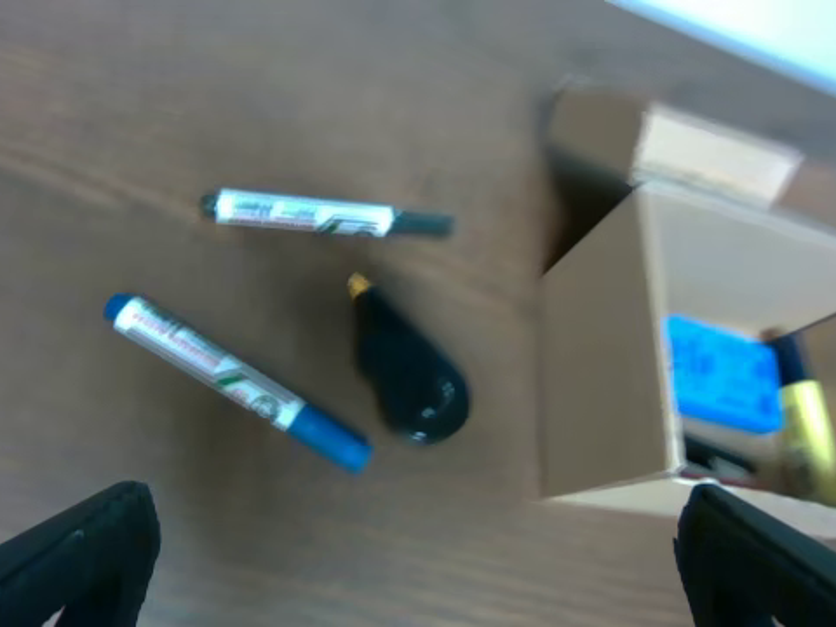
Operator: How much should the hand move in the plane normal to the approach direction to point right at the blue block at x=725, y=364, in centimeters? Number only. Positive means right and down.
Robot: 18.6, 10.2
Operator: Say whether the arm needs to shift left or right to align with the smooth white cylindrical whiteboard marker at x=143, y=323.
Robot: left
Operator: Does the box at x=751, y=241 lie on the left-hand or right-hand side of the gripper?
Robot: right
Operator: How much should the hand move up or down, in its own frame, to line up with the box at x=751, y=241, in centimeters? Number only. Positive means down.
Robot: 2.5
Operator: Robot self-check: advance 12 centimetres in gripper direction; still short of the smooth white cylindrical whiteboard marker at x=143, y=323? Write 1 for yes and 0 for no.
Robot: 1
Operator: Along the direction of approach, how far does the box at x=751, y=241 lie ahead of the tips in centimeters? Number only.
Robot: 21.8
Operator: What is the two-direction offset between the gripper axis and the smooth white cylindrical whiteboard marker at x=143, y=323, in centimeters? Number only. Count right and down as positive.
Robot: -12.2, 4.4
